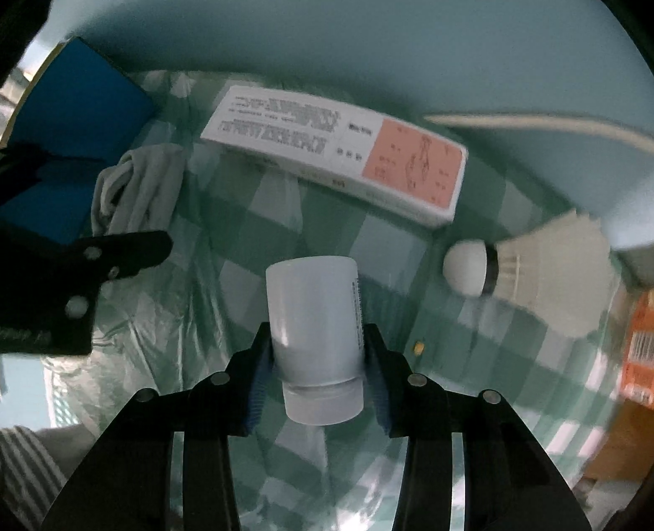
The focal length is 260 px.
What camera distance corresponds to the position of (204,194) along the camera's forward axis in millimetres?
162

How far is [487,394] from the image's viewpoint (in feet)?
0.219

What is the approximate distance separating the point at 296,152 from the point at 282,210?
3.9 cm

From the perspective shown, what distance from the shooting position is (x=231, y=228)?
0.513ft

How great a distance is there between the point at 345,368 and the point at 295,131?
120mm

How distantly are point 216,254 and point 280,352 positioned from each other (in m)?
0.088

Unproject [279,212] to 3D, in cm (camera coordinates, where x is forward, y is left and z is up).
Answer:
(15.2, 2.9, 3.3)

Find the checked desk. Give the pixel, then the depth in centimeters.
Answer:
(261, 213), 15.4 centimeters

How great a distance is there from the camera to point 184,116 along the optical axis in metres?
0.170

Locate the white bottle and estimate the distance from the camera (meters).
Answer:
[314, 326], 0.097 meters

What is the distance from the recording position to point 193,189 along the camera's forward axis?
0.534 feet

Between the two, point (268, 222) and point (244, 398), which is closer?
point (244, 398)

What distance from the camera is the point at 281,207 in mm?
152

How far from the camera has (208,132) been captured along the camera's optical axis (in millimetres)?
137

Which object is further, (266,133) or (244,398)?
(266,133)

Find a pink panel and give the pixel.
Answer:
[413, 163]

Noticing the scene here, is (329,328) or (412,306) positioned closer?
(329,328)

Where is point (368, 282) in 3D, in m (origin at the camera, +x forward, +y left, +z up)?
(0.143, -0.024, -0.009)

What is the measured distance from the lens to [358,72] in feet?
0.440

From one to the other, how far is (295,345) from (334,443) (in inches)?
3.78
